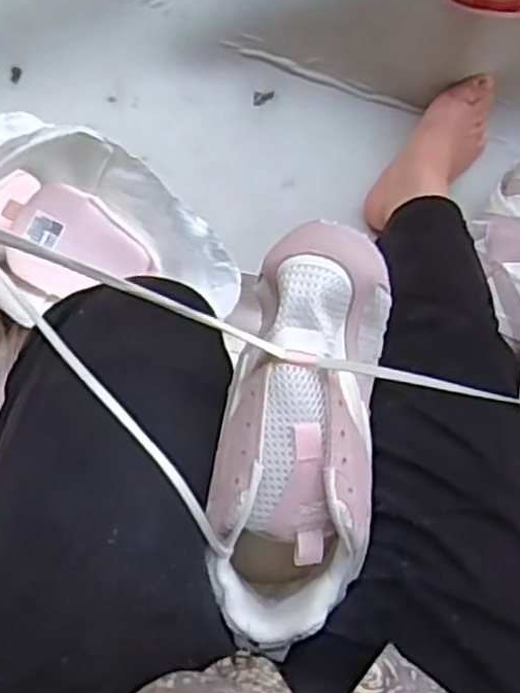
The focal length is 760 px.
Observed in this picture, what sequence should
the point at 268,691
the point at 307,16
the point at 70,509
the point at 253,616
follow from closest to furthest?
the point at 268,691
the point at 70,509
the point at 253,616
the point at 307,16

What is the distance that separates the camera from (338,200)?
0.852 m

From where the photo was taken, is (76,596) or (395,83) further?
(395,83)

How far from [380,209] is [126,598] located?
1.739 ft

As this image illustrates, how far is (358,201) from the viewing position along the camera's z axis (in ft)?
2.782

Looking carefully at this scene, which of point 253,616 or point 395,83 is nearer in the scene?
point 253,616

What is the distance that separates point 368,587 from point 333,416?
104 millimetres

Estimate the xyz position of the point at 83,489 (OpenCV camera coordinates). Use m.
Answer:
(-0.089, 0.073, 0.390)

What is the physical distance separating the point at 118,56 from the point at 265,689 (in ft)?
2.397

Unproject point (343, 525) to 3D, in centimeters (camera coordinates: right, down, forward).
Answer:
(4.7, 10.0, 41.8)

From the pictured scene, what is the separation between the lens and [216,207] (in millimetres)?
855

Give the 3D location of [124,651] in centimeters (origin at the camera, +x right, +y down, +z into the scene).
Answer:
(-6.7, 15.0, 37.3)

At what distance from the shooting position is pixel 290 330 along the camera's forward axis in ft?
1.404

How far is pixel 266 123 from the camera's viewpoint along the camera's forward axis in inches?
34.44

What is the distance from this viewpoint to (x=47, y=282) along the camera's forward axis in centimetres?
63.2

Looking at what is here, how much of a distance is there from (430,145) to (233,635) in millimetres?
564

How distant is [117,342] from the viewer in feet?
1.494

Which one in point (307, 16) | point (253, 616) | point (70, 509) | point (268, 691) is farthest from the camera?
point (307, 16)

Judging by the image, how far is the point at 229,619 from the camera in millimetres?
431

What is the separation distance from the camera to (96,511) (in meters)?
0.389

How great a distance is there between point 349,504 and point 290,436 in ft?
0.165

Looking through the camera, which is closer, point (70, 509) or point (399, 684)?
point (399, 684)

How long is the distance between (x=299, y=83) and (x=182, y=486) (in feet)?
1.967
